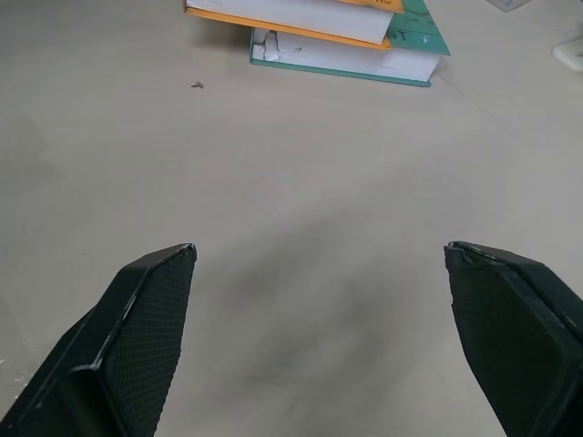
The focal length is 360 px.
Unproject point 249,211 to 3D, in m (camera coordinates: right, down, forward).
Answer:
(-0.023, -0.003, 0.215)

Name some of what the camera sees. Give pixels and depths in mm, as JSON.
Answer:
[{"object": "teal book", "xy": [365, 50], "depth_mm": 298}]

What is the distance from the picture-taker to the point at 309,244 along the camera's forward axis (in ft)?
0.686

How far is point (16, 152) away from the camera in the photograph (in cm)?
21.0

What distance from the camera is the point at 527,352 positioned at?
0.064 m

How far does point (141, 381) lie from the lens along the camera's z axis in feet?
0.217

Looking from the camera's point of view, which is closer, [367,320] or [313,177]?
[367,320]

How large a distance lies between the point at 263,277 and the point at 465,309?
118mm

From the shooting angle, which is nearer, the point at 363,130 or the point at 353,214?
the point at 353,214

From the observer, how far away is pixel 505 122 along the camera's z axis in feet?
1.083

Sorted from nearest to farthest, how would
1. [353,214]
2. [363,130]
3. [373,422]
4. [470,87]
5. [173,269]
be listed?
[173,269] < [373,422] < [353,214] < [363,130] < [470,87]

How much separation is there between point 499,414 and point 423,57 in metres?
0.307

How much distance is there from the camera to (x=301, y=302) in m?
0.186

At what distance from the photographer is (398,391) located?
158 millimetres

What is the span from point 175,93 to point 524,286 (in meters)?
0.254

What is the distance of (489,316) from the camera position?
0.076 meters

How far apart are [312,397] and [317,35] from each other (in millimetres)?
249

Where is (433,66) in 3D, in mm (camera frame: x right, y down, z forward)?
(130, -135, 319)
